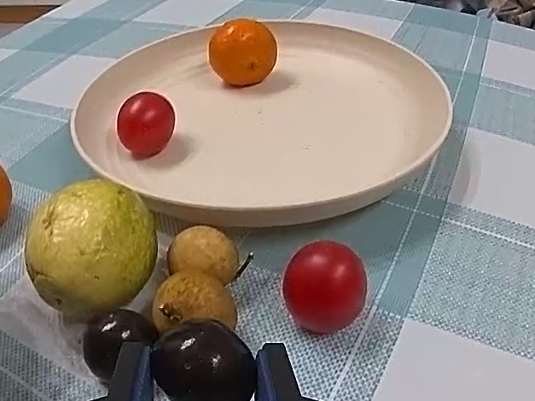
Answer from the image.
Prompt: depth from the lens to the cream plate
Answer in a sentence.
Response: The camera is 10.9 inches from the cream plate.

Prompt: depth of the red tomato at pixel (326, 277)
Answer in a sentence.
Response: The camera is 6.4 inches from the red tomato at pixel (326, 277).

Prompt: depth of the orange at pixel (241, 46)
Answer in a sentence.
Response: The camera is 11.5 inches from the orange at pixel (241, 46).

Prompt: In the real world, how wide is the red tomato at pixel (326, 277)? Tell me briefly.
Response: Around 1.1 inches across.

